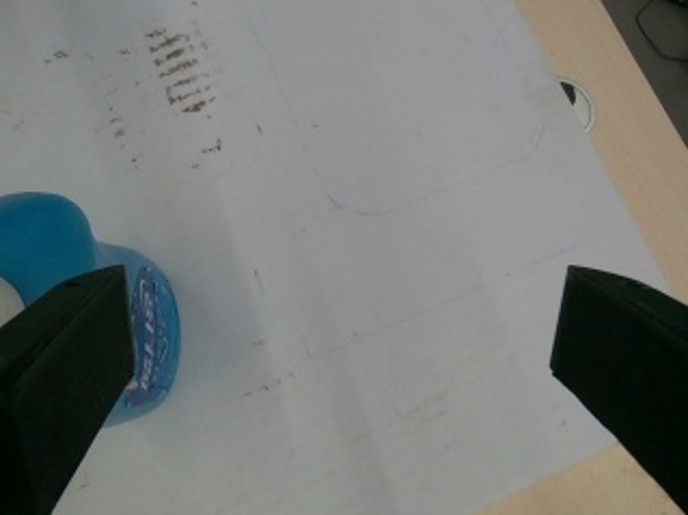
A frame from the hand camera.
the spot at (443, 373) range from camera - 30.8 centimeters
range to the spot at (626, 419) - 8.4 centimeters
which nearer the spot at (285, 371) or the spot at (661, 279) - The spot at (285, 371)
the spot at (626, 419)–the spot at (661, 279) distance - 31.9 centimeters
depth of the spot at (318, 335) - 30.0 centimeters
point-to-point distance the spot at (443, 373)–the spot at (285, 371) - 10.1 centimeters
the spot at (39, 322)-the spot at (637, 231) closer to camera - The spot at (39, 322)
